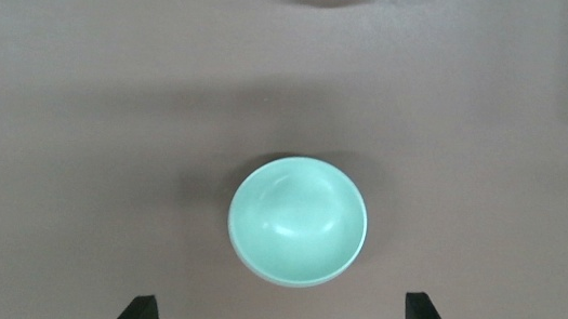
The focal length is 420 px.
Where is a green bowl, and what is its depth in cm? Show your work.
Pixel: (296, 216)
Edges: (228, 221), (366, 221)
Size in the image = 366 - 228 = 138 px
True size ≈ 13.7 cm
Depth = focal length * true size / size in the image = 420 * 13.7 / 138 = 41.7 cm
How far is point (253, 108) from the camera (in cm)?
42.9
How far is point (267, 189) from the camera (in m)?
0.44
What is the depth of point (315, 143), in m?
0.44
